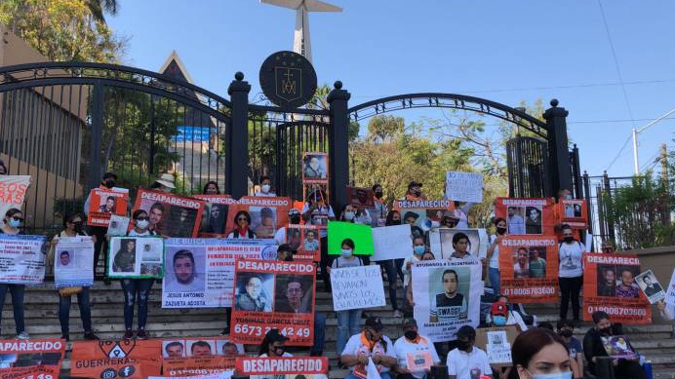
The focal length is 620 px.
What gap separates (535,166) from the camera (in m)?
14.4

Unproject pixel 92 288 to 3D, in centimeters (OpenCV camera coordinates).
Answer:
(-390, 158, 987)

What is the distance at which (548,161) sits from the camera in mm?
14200

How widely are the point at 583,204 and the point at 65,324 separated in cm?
999

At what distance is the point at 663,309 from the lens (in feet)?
30.8

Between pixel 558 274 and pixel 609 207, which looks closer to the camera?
pixel 558 274

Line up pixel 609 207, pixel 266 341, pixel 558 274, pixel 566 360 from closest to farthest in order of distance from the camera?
pixel 566 360 → pixel 266 341 → pixel 558 274 → pixel 609 207

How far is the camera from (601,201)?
564 inches

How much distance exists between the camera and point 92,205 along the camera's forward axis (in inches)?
397

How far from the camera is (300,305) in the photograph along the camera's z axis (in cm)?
844

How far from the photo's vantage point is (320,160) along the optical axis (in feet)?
39.4

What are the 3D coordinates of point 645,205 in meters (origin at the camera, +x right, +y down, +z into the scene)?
(7.50, 0.38, 15.36)

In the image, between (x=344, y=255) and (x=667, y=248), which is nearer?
(x=344, y=255)

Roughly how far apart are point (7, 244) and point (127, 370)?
2497mm

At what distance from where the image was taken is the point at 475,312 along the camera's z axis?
9173 mm

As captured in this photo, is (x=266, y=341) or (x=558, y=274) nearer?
(x=266, y=341)

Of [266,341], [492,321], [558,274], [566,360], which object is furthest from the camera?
[558,274]

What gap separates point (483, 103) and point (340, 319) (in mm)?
6908

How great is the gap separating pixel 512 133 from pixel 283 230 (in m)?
24.6

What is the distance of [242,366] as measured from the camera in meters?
6.66

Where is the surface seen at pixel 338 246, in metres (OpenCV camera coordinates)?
(0.02, 0.93, 10.14)

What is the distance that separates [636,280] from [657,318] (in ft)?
7.95

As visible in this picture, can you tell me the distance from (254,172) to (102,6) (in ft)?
95.3
